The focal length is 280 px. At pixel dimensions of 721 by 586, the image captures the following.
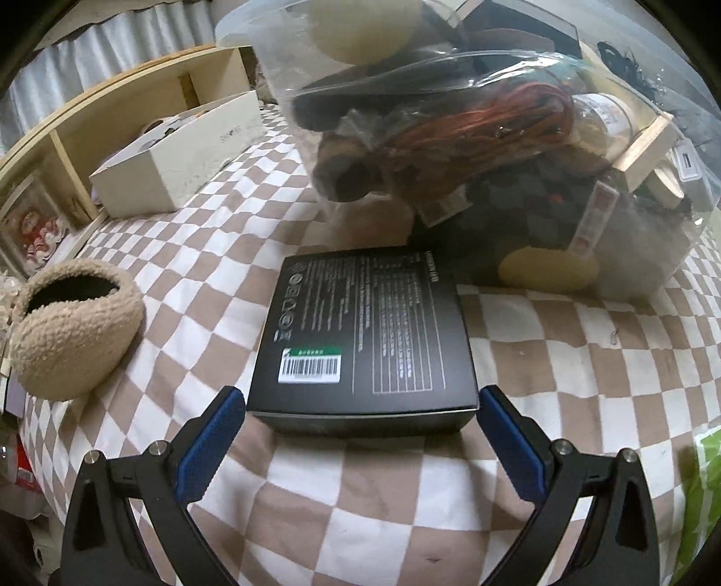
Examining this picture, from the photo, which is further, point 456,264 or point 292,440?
point 456,264

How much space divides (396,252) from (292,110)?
10.5 cm

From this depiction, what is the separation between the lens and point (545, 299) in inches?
6.68

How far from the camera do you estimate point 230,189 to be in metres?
0.348

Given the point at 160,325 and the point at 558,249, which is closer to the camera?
the point at 558,249

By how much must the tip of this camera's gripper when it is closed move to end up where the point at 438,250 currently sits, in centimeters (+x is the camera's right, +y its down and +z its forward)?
(4.8, -6.9, 2.5)

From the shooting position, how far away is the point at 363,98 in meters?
0.108

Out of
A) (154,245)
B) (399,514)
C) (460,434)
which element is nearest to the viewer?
(399,514)

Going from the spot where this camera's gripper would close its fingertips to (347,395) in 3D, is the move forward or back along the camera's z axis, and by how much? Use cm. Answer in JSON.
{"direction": "back", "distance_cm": 2.2}

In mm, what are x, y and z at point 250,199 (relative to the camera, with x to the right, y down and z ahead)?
(-139, -142, 322)

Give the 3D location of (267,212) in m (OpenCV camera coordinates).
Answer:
(-0.103, -0.110, 0.294)

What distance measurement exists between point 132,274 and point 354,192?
0.287 m

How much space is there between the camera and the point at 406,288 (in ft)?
0.460

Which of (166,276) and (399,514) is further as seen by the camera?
(166,276)

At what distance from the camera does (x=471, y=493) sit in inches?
4.12

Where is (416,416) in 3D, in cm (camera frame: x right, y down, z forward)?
(2.3, 4.3, 10.2)

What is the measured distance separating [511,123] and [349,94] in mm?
80

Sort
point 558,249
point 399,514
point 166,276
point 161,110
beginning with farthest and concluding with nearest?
point 161,110 > point 166,276 > point 558,249 > point 399,514

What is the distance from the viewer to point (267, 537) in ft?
0.323

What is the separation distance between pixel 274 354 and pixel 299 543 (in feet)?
0.322

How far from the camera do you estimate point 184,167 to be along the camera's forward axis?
0.332 meters

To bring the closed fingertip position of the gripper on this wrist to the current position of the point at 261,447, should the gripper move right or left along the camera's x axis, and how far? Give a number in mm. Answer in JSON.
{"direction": "left", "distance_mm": 53}

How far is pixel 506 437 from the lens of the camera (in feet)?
0.264

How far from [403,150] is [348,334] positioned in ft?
0.323

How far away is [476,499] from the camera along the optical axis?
10.2 centimetres

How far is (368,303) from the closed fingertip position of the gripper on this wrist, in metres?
0.038

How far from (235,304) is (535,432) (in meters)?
0.211
